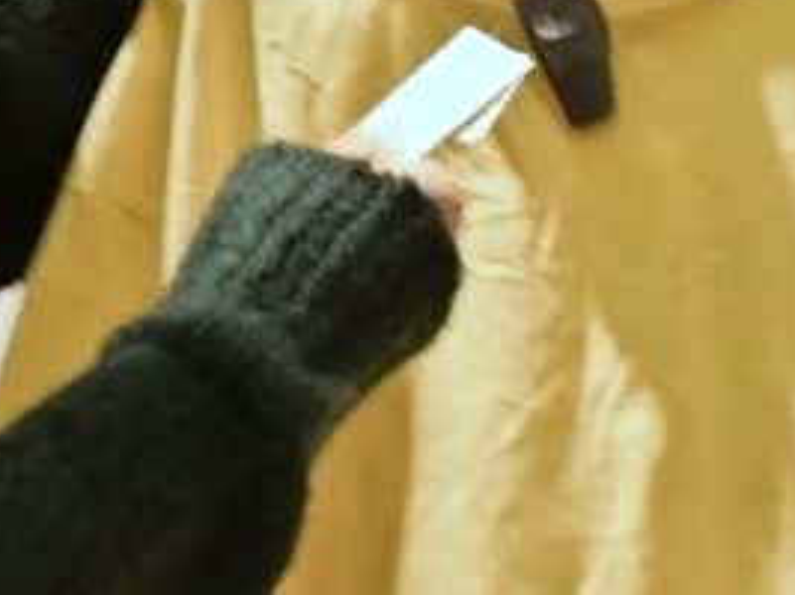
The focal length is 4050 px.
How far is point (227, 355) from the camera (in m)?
1.431
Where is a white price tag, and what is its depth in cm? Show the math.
Location: (448, 96)
Endpoints: (373, 144), (519, 52)
Apparent size = √((519 - 373)² + (144 - 52)²) = 173 px
Real size ≈ 6.8 cm
Distance = focal length · real size / apparent size = 4050 · 6.8 / 173 = 159.2 cm
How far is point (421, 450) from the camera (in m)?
1.687
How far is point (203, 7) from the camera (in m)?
1.711
